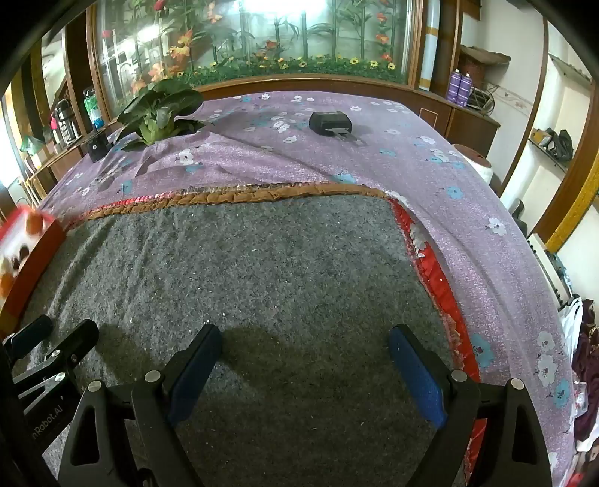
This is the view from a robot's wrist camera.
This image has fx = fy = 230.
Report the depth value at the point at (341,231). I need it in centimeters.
15.4 centimeters
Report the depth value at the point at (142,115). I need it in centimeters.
24.3 centimeters
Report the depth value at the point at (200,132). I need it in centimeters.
27.0 centimeters
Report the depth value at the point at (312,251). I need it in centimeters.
14.5 centimeters
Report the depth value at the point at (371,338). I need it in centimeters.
11.2 centimeters
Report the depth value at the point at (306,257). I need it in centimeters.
14.3 centimeters
